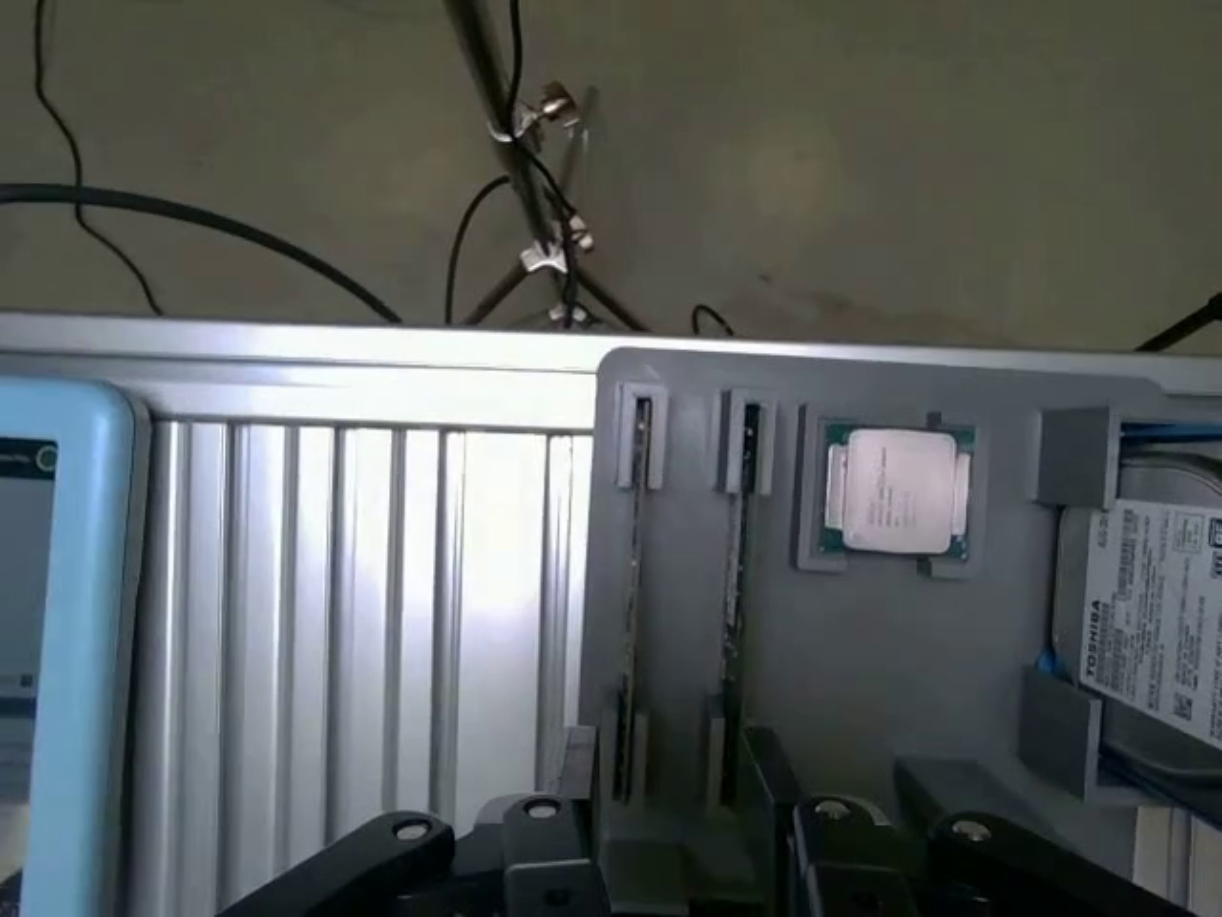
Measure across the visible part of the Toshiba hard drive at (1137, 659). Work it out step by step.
True size ≈ 9.7 cm
Opposite edges: (1137, 451), (1137, 774)
Apparent size = 774 - 451 = 323 px
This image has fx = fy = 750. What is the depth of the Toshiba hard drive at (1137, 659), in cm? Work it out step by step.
Distance = focal length * true size / apparent size = 750 * 9.7 / 323 = 22.5 cm
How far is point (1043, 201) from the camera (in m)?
1.141
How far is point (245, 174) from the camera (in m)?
1.125
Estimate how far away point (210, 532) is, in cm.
27.3
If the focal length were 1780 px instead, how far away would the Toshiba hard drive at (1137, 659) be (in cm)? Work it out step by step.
Distance = focal length * true size / apparent size = 1780 * 9.7 / 323 = 53.5 cm
